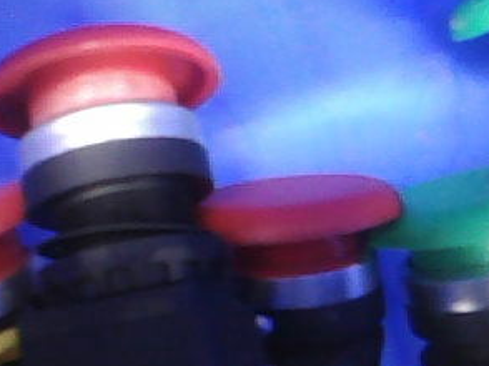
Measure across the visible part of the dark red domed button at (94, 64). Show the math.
True size ≈ 1.1 cm
Edges: (89, 27), (101, 103)
Size in the image = √((101 - 89)² + (103 - 27)²) = 77 px
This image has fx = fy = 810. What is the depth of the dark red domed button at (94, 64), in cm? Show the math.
Distance = focal length × true size / size in the image = 810 × 1.1 / 77 = 11.6 cm
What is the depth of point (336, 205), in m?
0.130
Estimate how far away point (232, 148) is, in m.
0.162
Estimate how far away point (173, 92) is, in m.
0.126
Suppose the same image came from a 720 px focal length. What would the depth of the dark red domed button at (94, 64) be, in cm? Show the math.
Distance = focal length × true size / size in the image = 720 × 1.1 / 77 = 10.3 cm
